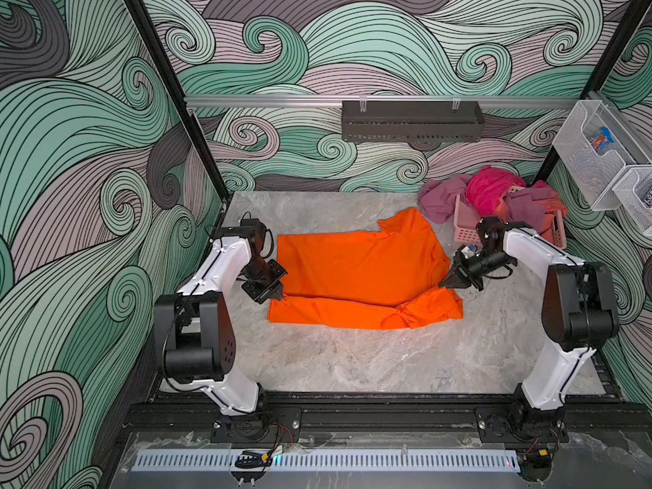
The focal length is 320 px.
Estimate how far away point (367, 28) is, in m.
0.840
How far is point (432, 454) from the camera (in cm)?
71.3
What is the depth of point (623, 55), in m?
0.843
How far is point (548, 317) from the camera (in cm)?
54.1
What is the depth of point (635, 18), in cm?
79.1
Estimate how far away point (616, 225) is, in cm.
87.2
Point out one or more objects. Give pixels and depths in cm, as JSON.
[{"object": "black base mounting rail", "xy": [447, 418], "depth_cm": 77.2}, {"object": "red blue small item", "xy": [604, 136], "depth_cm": 84.2}]
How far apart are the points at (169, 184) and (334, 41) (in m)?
0.614
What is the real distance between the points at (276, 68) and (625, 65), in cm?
92.7
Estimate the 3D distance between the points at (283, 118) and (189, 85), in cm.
27.4
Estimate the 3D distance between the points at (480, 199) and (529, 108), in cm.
31.5
